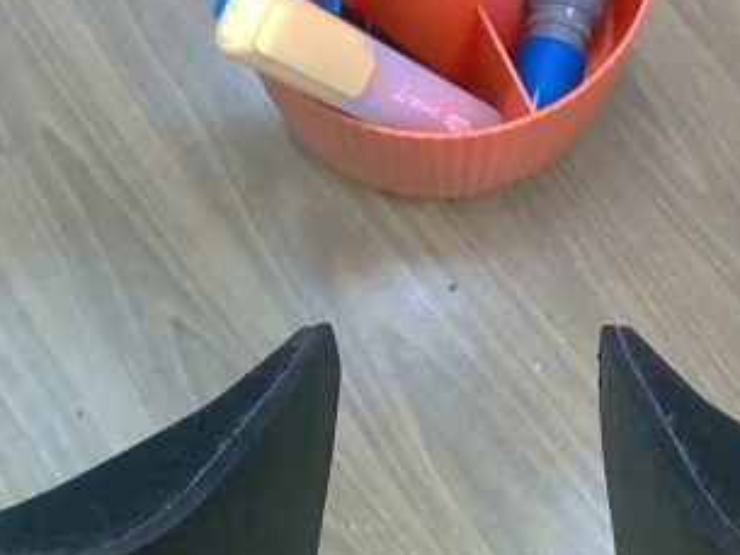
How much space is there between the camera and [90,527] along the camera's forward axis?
0.08 m

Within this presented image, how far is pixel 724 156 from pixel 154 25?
25.0cm

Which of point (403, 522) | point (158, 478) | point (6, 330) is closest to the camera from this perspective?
point (158, 478)

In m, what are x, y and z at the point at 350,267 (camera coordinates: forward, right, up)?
(0.389, -0.007, 0.004)

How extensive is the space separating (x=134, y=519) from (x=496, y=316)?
0.31 m

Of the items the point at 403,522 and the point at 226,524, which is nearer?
the point at 226,524

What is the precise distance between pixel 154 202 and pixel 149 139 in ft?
0.09

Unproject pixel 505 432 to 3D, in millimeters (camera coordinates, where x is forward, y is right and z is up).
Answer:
(370, 53, -60)

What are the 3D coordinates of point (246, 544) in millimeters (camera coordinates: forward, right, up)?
(101, -12, -27)

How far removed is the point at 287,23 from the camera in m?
0.25

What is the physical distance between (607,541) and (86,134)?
0.27 meters

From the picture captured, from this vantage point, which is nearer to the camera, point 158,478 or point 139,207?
point 158,478

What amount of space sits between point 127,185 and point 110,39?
0.217ft

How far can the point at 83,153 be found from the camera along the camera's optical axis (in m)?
0.41

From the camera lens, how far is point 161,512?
0.278 ft

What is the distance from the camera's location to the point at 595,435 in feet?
1.21

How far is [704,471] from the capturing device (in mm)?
86

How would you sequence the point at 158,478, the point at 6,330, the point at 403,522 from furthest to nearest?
the point at 6,330, the point at 403,522, the point at 158,478

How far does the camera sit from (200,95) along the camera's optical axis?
41.0 centimetres

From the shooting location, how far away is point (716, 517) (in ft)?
0.24

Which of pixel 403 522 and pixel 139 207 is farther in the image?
pixel 139 207

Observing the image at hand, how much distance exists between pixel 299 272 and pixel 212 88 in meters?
0.09

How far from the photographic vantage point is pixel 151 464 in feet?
0.32
